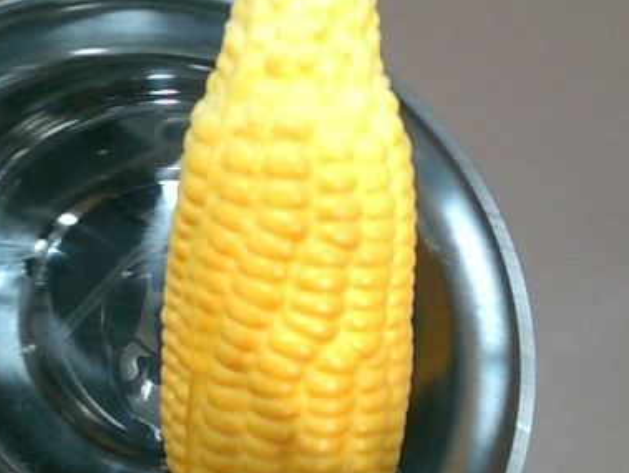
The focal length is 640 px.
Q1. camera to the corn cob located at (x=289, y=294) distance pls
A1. 10.6 centimetres

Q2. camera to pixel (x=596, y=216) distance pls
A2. 33.8 centimetres

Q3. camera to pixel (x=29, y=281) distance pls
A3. 26.1 centimetres

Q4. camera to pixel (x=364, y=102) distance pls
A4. 10.0 centimetres

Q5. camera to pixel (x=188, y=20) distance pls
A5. 17.9 centimetres

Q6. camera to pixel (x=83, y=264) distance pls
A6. 26.8 centimetres

